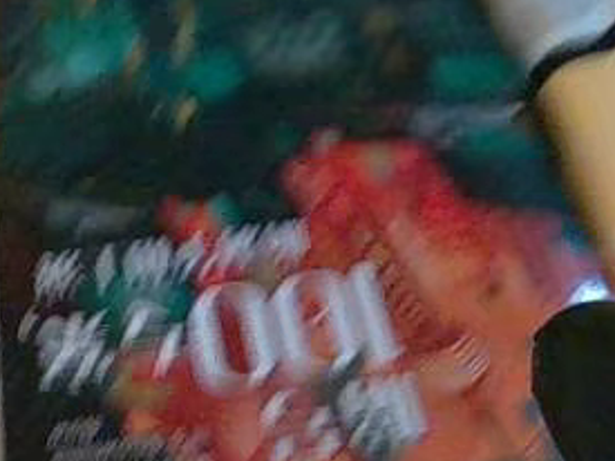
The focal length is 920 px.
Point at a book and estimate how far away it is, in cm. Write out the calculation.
Pixel: (289, 233)
Endpoints: (1, 312), (590, 241)
Apparent size = √((590 - 1)² + (312 - 241)²) = 593 px
Physical size ≈ 13.8 cm
Distance from the camera = focal length × physical size / apparent size = 920 × 13.8 / 593 = 21.4 cm
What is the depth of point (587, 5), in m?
0.229
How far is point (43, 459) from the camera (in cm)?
19.7
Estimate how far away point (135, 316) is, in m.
0.213
